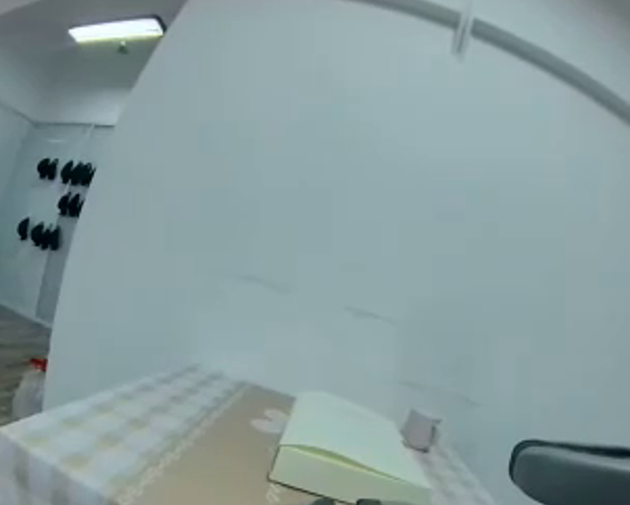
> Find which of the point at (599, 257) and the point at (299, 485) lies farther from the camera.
point at (599, 257)
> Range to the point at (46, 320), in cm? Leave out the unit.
297
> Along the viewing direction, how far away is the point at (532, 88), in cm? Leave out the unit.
97
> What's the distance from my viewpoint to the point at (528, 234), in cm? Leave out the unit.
86
